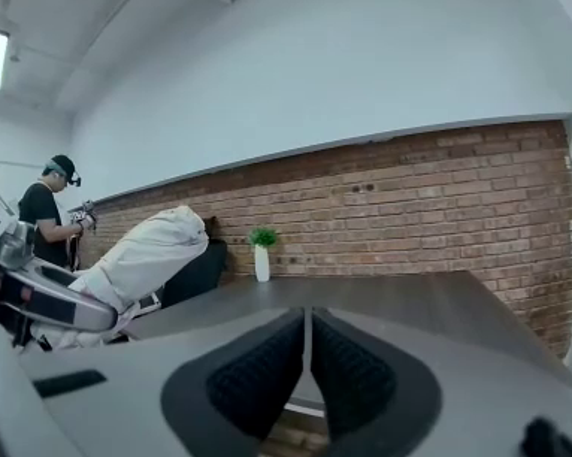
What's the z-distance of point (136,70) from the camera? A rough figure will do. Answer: That's 1.9 m.
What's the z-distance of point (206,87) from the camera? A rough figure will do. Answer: That's 1.4 m.
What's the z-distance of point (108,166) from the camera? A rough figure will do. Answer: That's 2.1 m.
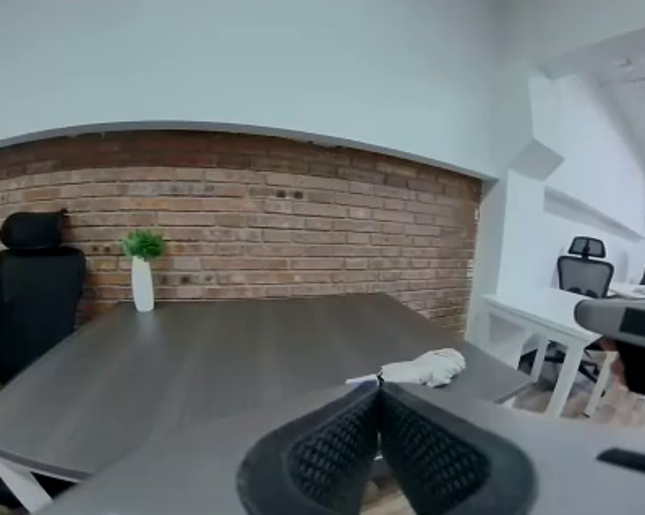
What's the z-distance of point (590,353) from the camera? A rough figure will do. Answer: That's 1.3 m.
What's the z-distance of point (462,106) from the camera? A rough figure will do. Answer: That's 1.0 m.
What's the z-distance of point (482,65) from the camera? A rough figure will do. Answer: That's 1.0 m.
